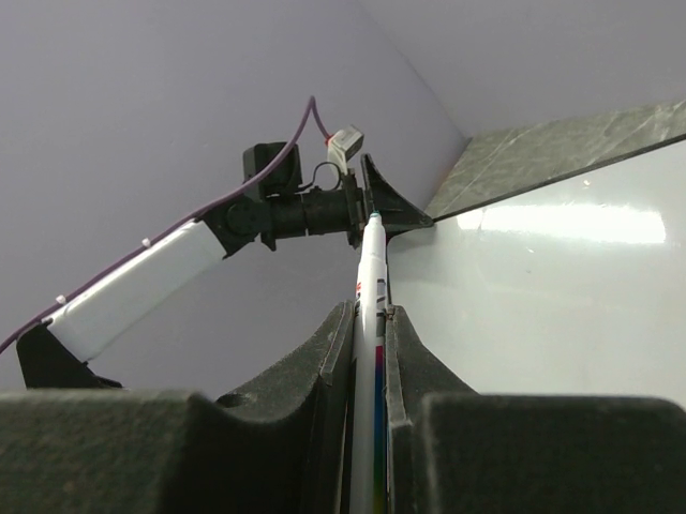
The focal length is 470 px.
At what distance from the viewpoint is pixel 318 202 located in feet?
1.96

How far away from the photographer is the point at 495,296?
500 millimetres

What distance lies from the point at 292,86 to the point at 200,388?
57.1cm

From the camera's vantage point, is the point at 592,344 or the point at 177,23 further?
the point at 177,23

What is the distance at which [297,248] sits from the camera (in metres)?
0.91

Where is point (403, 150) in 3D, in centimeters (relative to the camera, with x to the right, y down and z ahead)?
(13.3, -23.1, 100.1)

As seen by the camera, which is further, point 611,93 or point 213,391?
point 213,391

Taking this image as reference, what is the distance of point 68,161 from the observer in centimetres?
72.4

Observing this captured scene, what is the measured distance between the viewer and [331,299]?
95.1cm

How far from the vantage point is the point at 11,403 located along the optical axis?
3.6 cm

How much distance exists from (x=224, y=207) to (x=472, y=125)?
69.3 cm

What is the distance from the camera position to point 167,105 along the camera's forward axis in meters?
0.78

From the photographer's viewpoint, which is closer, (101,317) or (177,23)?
(101,317)

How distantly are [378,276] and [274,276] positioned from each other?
2.459 feet

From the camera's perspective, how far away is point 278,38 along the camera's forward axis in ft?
2.79

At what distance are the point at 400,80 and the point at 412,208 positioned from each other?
1.676 ft

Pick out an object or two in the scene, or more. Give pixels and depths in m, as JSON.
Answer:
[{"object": "white marker", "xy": [369, 268], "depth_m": 0.158}]

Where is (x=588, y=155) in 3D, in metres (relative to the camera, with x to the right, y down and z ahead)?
(0.404, -0.167, 0.725)
